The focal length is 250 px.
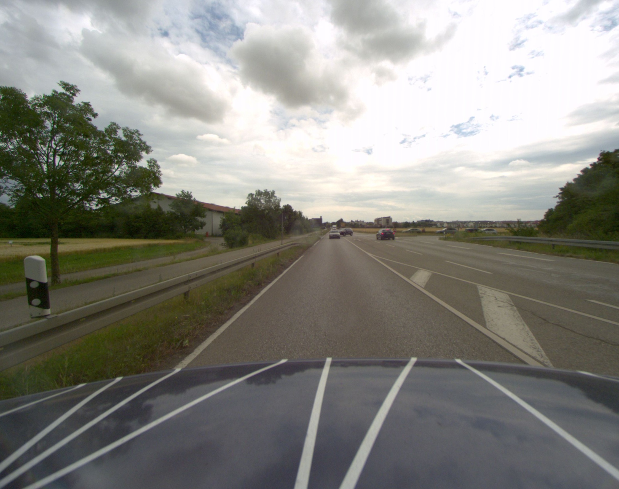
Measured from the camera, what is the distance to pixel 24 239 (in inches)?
1603

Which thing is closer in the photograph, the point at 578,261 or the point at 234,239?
the point at 578,261

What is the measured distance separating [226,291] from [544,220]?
33.4 m

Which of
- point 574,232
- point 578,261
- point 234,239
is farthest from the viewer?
point 234,239

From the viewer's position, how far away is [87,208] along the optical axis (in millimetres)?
9814

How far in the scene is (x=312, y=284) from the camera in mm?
7784

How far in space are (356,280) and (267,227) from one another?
35636 millimetres

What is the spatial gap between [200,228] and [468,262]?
47.7 meters

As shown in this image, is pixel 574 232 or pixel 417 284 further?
pixel 574 232

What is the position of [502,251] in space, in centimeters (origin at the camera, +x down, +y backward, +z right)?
(43, -1424, 1165)

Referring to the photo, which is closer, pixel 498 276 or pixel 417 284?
pixel 417 284

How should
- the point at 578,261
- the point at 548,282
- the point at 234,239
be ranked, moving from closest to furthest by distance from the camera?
the point at 548,282, the point at 578,261, the point at 234,239

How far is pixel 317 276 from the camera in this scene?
8.97 metres

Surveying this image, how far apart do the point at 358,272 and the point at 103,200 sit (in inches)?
379

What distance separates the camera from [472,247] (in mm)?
17218

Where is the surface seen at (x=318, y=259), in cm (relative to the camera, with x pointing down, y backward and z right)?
(81, -1382, 57)

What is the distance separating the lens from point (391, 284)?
23.6ft

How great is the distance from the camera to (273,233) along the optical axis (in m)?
41.4

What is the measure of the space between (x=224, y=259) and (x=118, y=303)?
965cm

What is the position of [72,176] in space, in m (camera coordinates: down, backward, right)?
(-2.56, -10.06, -8.79)

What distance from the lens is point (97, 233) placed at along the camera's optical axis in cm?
4749

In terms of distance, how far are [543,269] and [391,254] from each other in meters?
7.12

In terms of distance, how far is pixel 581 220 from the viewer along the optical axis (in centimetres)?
1543
